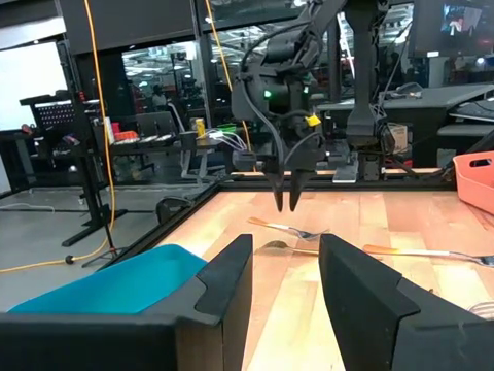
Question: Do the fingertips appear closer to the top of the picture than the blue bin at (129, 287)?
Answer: yes

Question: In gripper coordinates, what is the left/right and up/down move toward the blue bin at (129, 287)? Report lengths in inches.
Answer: 6.7 to the left / 8.1 down

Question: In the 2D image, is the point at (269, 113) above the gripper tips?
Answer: yes

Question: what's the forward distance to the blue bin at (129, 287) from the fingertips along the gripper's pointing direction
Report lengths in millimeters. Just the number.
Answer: 257

